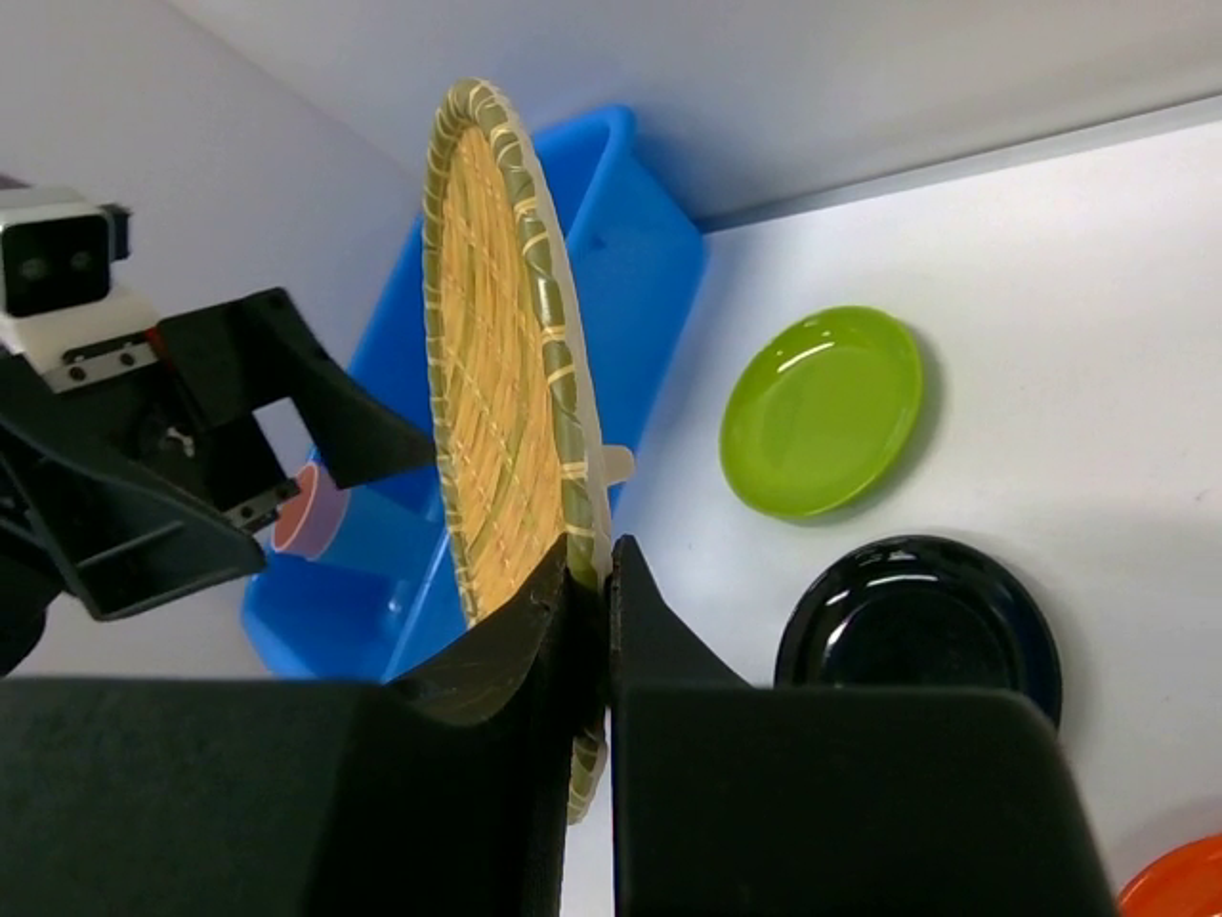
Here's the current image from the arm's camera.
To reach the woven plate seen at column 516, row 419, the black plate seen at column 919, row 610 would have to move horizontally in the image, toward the left.
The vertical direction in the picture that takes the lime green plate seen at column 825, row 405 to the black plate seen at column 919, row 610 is down.
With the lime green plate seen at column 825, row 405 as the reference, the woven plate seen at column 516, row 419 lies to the left in the picture.
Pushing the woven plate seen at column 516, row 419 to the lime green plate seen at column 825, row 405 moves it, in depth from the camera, farther
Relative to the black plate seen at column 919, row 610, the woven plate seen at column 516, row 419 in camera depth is closer.
